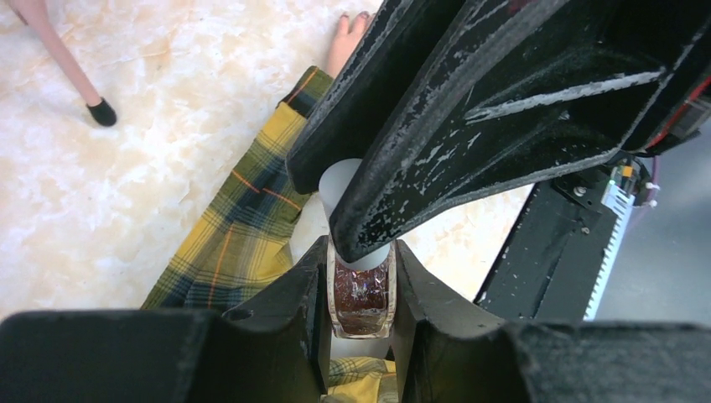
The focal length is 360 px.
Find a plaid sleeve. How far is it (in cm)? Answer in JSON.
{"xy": [233, 255], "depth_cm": 30.6}
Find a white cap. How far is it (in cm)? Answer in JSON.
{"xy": [334, 182], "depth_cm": 7.9}
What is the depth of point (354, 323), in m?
0.11
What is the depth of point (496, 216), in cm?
44.2
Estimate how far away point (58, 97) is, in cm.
36.8
